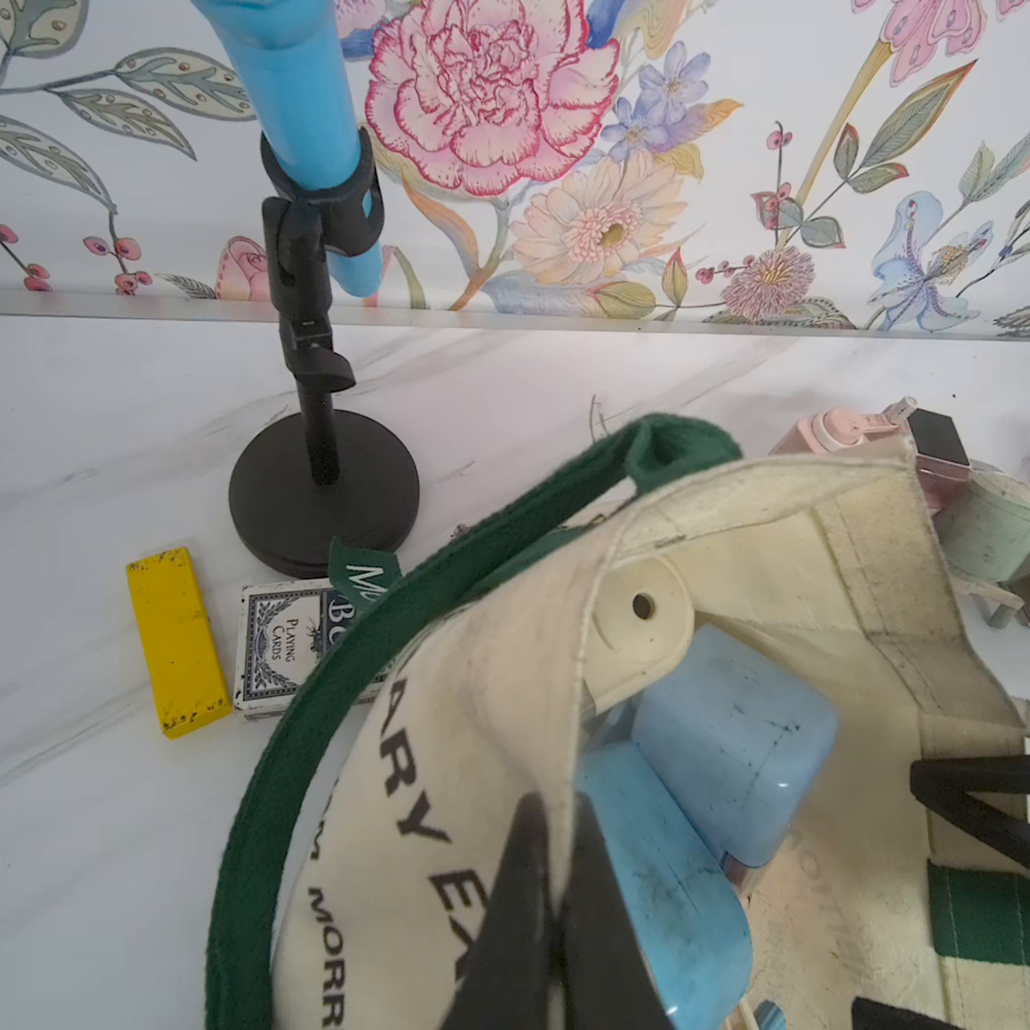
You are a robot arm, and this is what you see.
- After a vertical flip (top swapped with bottom), which half of the image would the yellow bar be in, right or left?
= left
- Suppose the picture is rotated 270 degrees clockwise. Is the yellow bar then in the top or bottom half?
= bottom
